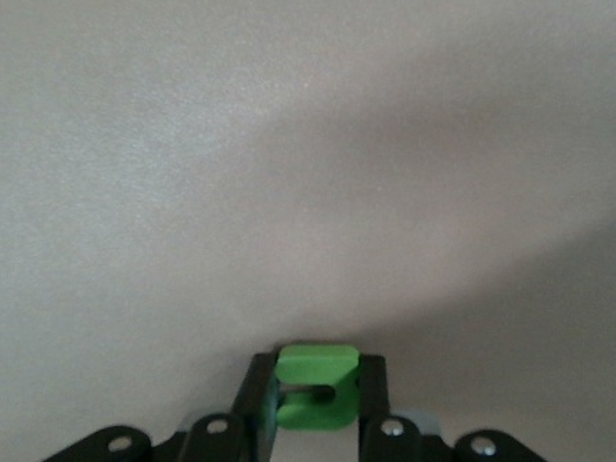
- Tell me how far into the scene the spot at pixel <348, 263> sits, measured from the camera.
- The spot at pixel <348, 263> sits about 16.0 cm away.
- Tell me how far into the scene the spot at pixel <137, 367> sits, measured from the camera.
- The spot at pixel <137, 367> sits about 17.7 cm away.
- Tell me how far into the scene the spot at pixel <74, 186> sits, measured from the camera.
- The spot at pixel <74, 186> sits about 16.8 cm away.
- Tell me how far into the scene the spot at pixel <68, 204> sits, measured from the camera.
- The spot at pixel <68, 204> sits about 17.0 cm away.
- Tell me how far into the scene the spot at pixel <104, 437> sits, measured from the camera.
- The spot at pixel <104, 437> sits about 12.0 cm away.
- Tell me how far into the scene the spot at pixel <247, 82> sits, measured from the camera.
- The spot at pixel <247, 82> sits about 15.4 cm away.
